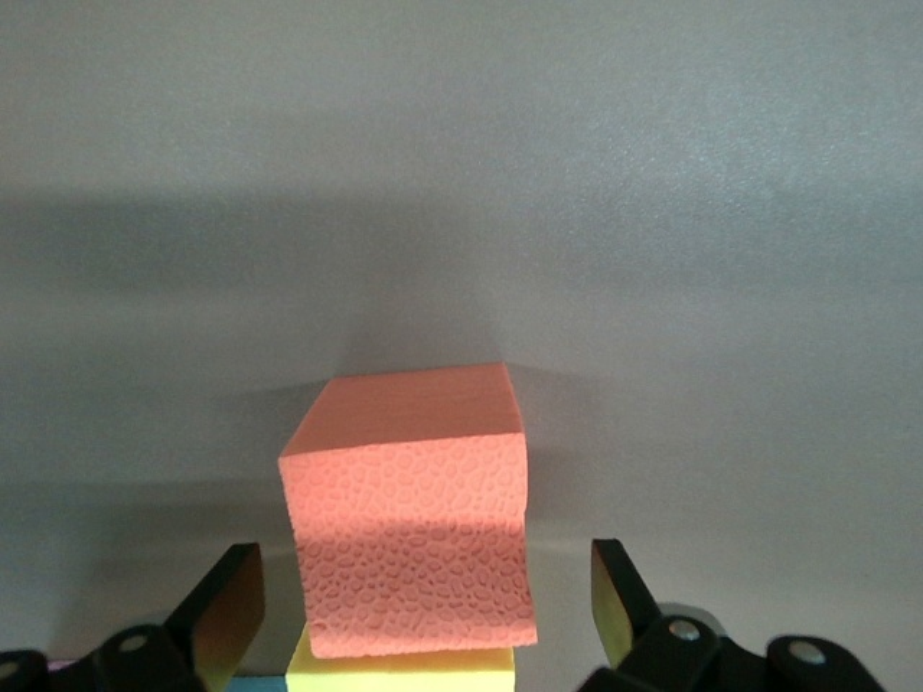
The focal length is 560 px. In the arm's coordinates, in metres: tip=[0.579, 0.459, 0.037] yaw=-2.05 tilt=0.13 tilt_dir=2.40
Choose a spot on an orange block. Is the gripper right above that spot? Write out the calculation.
Orange block: at (401, 464)
Going straight down, the gripper lands at: (428, 551)
Gap right in the image: about -0.004 m
Gap up in the image: about 0.040 m
Image right, in the arm's axes = (cos(yaw), sin(yaw)) = (cos(-2.05), sin(-2.05)) = (-0.461, -0.887)
Image up, in the arm's axes = (-sin(yaw), cos(yaw)) = (0.887, -0.461)
Move = gap right * image right + gap up * image up = -0.004 * (-0.461, -0.887) + 0.040 * (0.887, -0.461) = (0.037, -0.015) m
New position = tip + move = (0.579, 0.459) + (0.037, -0.015) = (0.616, 0.444) m
Length of the move = sqrt(0.037^2 + (-0.015)^2) = 0.040 m
Lined up (within 0.02 m)? 0.040 >= 0.02, so no
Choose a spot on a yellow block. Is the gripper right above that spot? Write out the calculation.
Yellow block: at (447, 671)
Going straight down, the gripper lands at: (428, 551)
Gap right in the image: about 0.006 m
Gap up in the image: about -0.020 m
Image right, in the arm's axes = (cos(yaw), sin(yaw)) = (cos(-2.05), sin(-2.05)) = (-0.461, -0.887)
Image up, in the arm's axes = (-sin(yaw), cos(yaw)) = (0.887, -0.461)
Move = gap right * image right + gap up * image up = 0.006 * (-0.461, -0.887) + (-0.020) * (0.887, -0.461) = (-0.021, 0.004) m
New position = tip + move = (0.579, 0.459) + (-0.021, 0.004) = (0.558, 0.463) m
Length of the move = sqrt((-0.021)^2 + 0.004^2) = 0.021 m
Lined up (within 0.02 m)? 0.021 >= 0.02, so no
